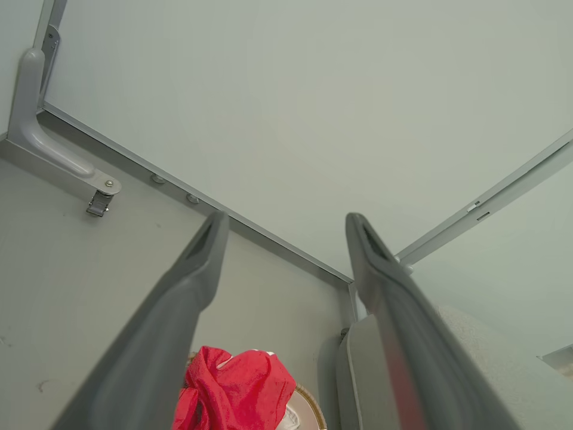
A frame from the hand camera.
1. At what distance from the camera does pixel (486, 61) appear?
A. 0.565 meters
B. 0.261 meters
A
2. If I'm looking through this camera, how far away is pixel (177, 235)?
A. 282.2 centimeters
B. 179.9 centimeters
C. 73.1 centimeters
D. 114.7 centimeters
C
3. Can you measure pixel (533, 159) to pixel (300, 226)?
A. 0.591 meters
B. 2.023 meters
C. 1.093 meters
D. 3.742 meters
A
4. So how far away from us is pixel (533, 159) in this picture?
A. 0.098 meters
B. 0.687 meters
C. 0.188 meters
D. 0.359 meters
B
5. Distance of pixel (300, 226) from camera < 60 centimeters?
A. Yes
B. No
B
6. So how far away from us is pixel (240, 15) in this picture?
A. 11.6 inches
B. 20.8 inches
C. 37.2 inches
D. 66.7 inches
B
